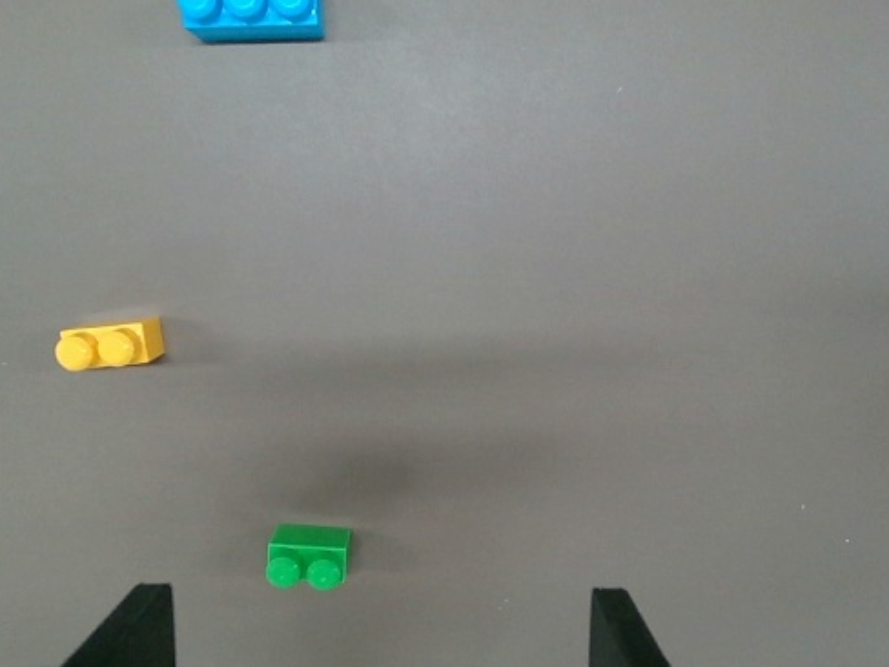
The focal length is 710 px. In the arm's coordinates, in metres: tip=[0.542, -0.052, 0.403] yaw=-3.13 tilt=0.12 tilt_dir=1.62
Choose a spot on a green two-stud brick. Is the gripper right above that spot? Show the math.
Green two-stud brick: pixel (308, 554)
Spot straight below the gripper: (414, 306)
Gap right in the picture: about -0.088 m
Gap up in the picture: about -0.191 m
Picture right, in the arm's axes = (cos(yaw), sin(yaw)) = (cos(-3.13), sin(-3.13)) = (-1.000, -0.012)
Picture up, in the arm's axes = (-sin(yaw), cos(yaw)) = (0.012, -1.000)
Move = gap right * picture right + gap up * picture up = -0.088 * (-1.000, -0.012) + (-0.191) * (0.012, -1.000) = (0.086, 0.192) m
Target = tip + move = (0.542, -0.052) + (0.086, 0.192) = (0.628, 0.140) m
Distance to move = sqrt(0.086^2 + 0.192^2) = 0.210 m
Lined up (within 0.02 m)? 0.210 >= 0.02, so no
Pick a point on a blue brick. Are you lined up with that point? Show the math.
Blue brick: pixel (245, 8)
Spot straight below the gripper: (414, 306)
Gap right in the picture: about -0.111 m
Gap up in the picture: about 0.216 m
Picture right, in the arm's axes = (cos(yaw), sin(yaw)) = (cos(-3.13), sin(-3.13)) = (-1.000, -0.012)
Picture up, in the arm's axes = (-sin(yaw), cos(yaw)) = (0.012, -1.000)
Move = gap right * picture right + gap up * picture up = -0.111 * (-1.000, -0.012) + 0.216 * (0.012, -1.000) = (0.114, -0.215) m
Target = tip + move = (0.542, -0.052) + (0.114, -0.215) = (0.656, -0.267) m
Distance to move = sqrt(0.114^2 + (-0.215)^2) = 0.243 m
Lined up (within 0.02 m)? 0.243 >= 0.02, so no
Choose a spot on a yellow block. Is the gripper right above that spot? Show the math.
Yellow block: pixel (90, 347)
Spot straight below the gripper: (414, 306)
Gap right in the picture: about -0.238 m
Gap up in the picture: about -0.016 m
Picture right, in the arm's axes = (cos(yaw), sin(yaw)) = (cos(-3.13), sin(-3.13)) = (-1.000, -0.012)
Picture up, in the arm's axes = (-sin(yaw), cos(yaw)) = (0.012, -1.000)
Move = gap right * picture right + gap up * picture up = -0.238 * (-1.000, -0.012) + (-0.016) * (0.012, -1.000) = (0.238, 0.019) m
Target = tip + move = (0.542, -0.052) + (0.238, 0.019) = (0.780, -0.033) m
Distance to move = sqrt(0.238^2 + 0.019^2) = 0.239 m
Lined up (within 0.02 m)? 0.239 >= 0.02, so no
